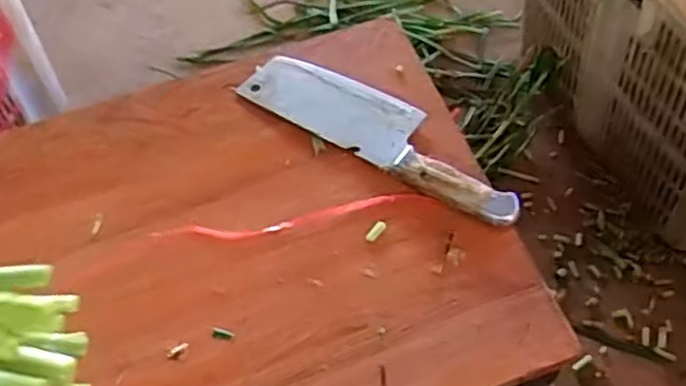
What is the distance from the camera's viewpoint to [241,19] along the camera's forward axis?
1188 mm

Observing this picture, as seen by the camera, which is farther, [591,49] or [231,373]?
[591,49]

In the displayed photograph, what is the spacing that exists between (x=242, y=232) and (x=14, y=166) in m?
0.228

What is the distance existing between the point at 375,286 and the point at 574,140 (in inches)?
21.55

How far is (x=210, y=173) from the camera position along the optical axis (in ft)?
2.099

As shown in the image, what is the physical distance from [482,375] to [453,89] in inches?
24.63

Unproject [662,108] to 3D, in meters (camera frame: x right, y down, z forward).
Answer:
(0.346, -0.092, 0.784)

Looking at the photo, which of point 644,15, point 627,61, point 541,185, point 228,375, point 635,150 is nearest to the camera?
point 228,375

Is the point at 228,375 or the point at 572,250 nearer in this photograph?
the point at 228,375

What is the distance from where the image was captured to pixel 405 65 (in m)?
0.699

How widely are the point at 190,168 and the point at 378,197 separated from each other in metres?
0.172

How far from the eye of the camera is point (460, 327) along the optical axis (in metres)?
0.547

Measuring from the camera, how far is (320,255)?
58.2 cm

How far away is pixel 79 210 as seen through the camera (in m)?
0.628

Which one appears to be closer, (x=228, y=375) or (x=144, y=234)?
(x=228, y=375)

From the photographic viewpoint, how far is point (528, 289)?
55.8 cm

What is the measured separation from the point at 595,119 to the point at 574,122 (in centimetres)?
6.3

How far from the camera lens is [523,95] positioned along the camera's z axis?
102.0 centimetres

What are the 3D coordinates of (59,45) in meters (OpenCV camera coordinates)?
(-0.448, -0.233, 1.143)

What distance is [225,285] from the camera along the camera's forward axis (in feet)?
1.907

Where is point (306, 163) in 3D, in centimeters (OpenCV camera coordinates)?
(-3.2, -2.6, 63.8)

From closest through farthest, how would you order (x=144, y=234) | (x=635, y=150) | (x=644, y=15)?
(x=144, y=234) < (x=644, y=15) < (x=635, y=150)

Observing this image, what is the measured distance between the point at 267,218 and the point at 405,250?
0.391 ft
